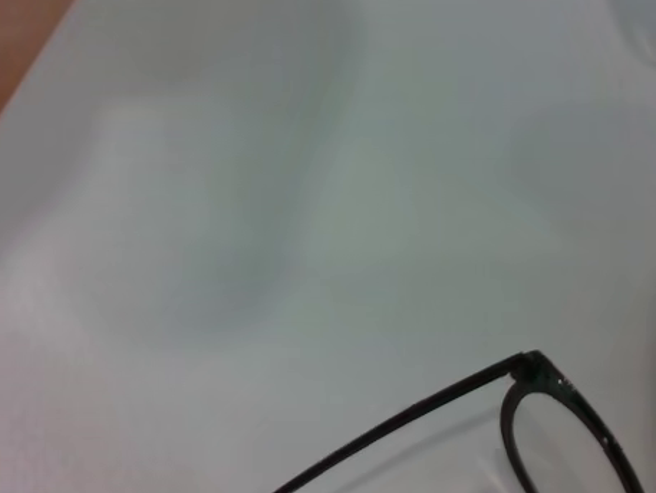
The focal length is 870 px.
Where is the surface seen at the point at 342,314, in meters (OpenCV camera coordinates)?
(0.005, 0.023, 0.296)

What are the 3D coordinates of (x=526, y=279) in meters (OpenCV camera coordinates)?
(0.074, 0.012, 0.320)

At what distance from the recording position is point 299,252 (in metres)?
0.302

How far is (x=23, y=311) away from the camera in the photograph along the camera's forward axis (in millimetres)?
272

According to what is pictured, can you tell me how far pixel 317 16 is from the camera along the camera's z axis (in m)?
0.350

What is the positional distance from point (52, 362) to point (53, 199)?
56 mm

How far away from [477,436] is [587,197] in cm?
11.3

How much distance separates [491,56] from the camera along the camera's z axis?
0.363m

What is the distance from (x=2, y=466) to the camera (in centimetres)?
25.1

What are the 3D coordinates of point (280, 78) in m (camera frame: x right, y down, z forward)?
(-0.018, -0.064, 0.332)

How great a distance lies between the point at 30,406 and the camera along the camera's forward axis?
0.260 m

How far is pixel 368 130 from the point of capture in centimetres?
33.2

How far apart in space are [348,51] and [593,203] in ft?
0.378

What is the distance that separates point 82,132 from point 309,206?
8.1 cm

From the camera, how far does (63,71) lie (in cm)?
31.2

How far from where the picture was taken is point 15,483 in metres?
0.250

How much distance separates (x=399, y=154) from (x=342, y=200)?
3.2 cm

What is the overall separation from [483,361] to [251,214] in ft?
0.313
